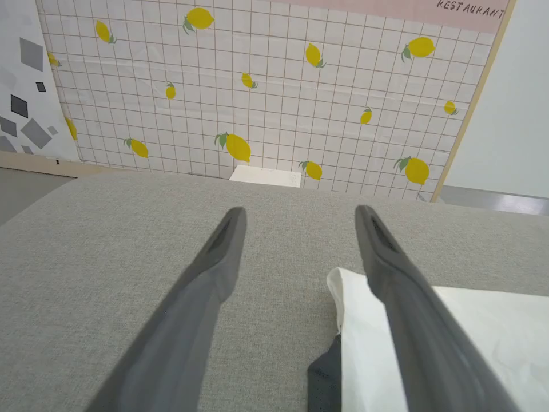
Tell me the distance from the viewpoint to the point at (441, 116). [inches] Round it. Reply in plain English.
Estimated at 32in.

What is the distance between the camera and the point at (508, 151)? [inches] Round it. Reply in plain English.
Looks like 40in.

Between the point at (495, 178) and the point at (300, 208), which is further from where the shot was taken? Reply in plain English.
Probably the point at (495, 178).

